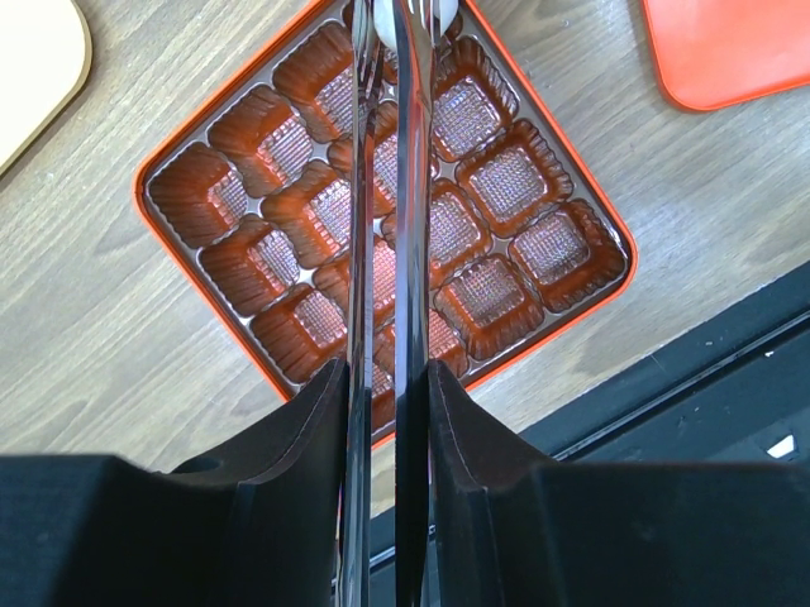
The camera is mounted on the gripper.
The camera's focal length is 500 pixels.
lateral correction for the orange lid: Right.
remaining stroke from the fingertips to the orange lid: 17.2 centimeters.
